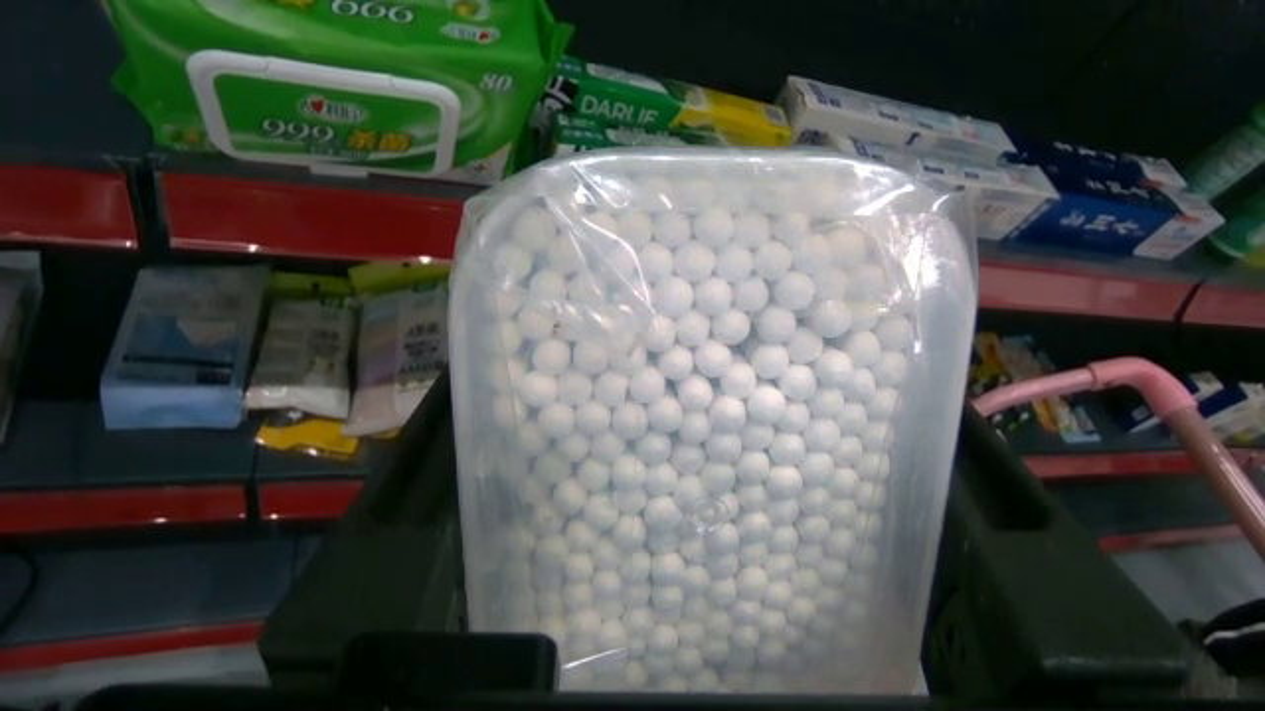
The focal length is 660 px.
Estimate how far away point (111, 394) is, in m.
0.61
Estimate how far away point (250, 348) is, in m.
0.68
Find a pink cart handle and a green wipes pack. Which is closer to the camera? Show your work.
Pink cart handle: pixel (1200, 447), depth ~ 56.2 cm
Green wipes pack: pixel (348, 87), depth ~ 29.8 cm
Compare the depths: 29.8 < 56.2
Closer: green wipes pack
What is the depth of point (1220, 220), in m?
0.59
